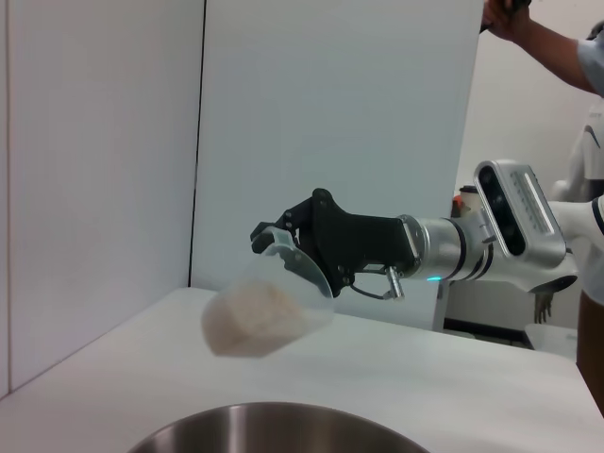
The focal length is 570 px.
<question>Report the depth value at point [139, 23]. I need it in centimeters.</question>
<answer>70.2 centimeters</answer>
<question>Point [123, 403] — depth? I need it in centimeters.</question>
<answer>58.1 centimeters</answer>
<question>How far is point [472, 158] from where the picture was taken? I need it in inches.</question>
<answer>98.0 inches</answer>
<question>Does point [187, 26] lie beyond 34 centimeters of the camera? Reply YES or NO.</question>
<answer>YES</answer>
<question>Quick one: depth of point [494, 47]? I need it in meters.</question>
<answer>2.373 meters</answer>
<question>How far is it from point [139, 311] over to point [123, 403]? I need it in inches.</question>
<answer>9.6 inches</answer>
